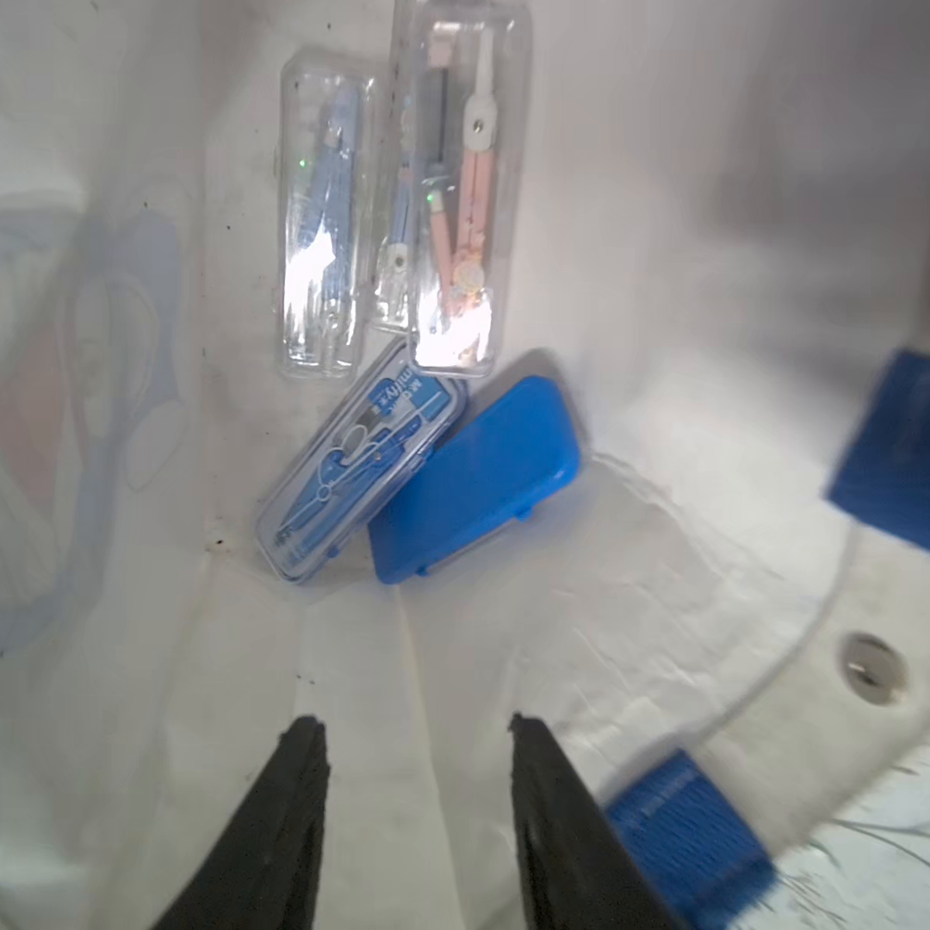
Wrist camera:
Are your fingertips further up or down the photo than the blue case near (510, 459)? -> In the photo, the fingertips appear further down.
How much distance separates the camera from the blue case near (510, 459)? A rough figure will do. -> About 24 cm.
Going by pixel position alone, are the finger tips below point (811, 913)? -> No.
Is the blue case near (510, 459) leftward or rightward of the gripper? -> Confirmed: right.
